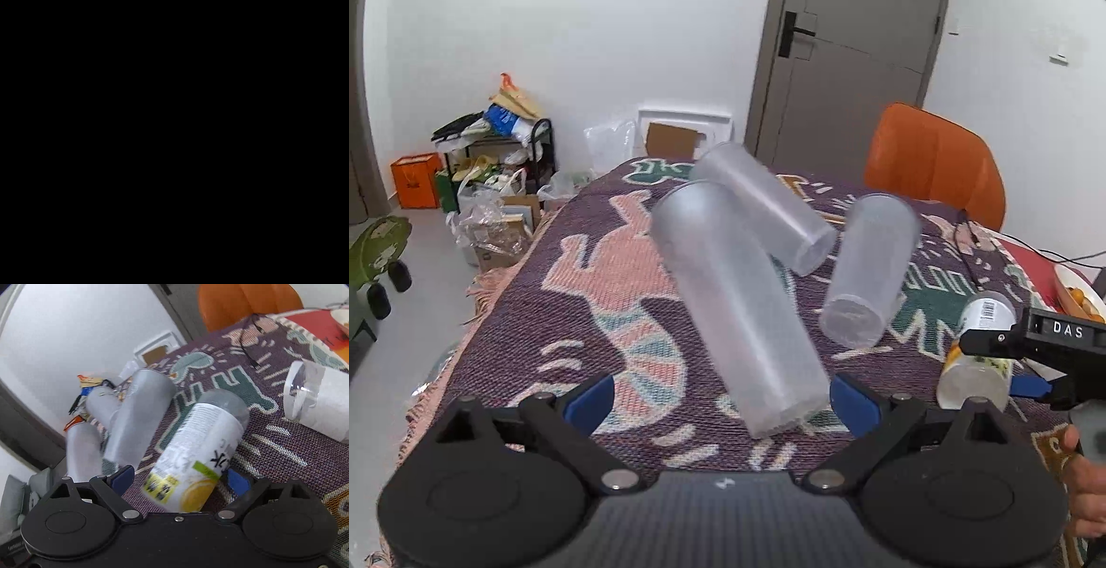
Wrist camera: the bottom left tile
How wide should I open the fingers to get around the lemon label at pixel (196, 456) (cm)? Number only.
5.3
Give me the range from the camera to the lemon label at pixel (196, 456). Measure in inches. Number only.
5.1
